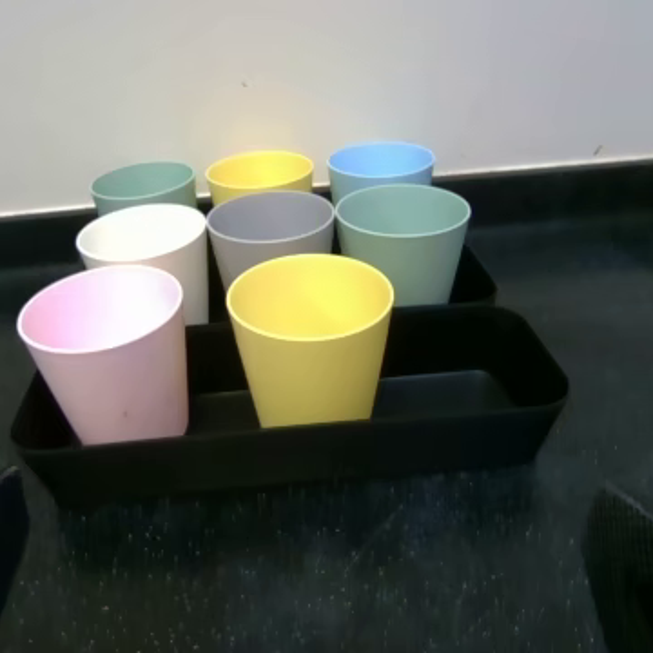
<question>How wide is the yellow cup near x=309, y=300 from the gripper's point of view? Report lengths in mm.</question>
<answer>73 millimeters</answer>
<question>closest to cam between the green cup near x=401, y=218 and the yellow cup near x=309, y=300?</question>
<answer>the yellow cup</answer>
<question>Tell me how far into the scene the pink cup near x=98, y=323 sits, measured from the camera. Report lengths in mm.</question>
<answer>326 millimeters</answer>
